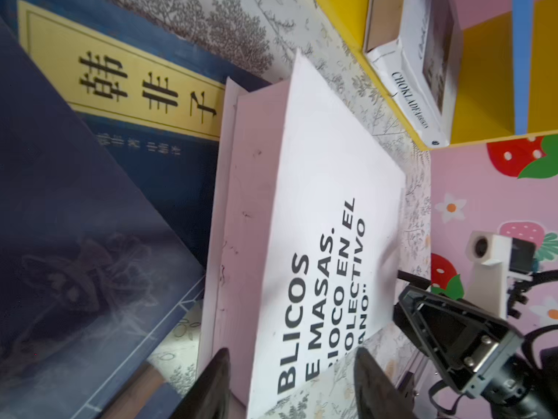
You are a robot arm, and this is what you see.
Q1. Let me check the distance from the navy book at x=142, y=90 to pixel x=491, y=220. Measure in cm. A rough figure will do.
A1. About 63 cm.

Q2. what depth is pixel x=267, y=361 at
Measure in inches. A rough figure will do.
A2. Roughly 5 in from the viewpoint.

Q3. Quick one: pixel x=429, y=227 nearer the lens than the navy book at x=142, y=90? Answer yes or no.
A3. no

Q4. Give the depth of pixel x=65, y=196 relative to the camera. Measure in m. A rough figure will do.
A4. Somewhere near 0.10 m.

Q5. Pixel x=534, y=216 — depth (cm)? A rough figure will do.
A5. The camera is 44 cm from pixel x=534, y=216.

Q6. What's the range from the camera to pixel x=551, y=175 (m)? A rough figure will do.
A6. 0.42 m, roughly.

